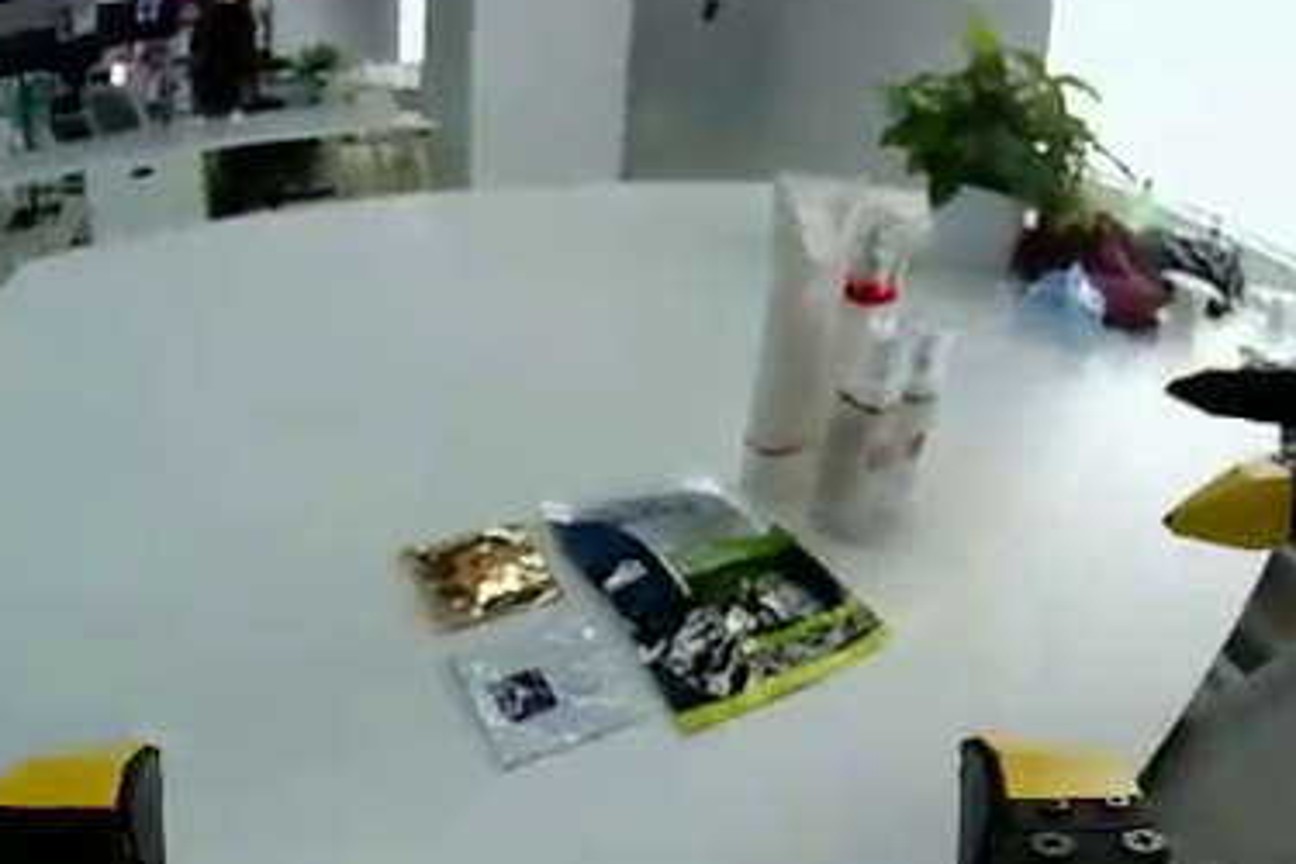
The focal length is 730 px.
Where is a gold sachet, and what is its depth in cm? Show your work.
Position in the image: (485, 578)
Opposite edges: (423, 593), (542, 555)
Apparent span = sqrt((542 - 423)**2 + (593 - 555)**2) = 125 px
True span ~ 6.3 cm
Distance = focal length * true span / apparent span = 730 * 6.3 / 125 = 36.8 cm
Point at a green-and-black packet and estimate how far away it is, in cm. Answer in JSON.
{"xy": [727, 606], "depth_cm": 33.2}
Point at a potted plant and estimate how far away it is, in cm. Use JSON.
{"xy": [990, 126], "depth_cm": 82.0}
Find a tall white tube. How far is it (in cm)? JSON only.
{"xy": [793, 323], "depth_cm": 36.1}
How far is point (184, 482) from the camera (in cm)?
41.2
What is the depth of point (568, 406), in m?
0.509
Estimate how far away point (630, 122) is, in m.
3.477
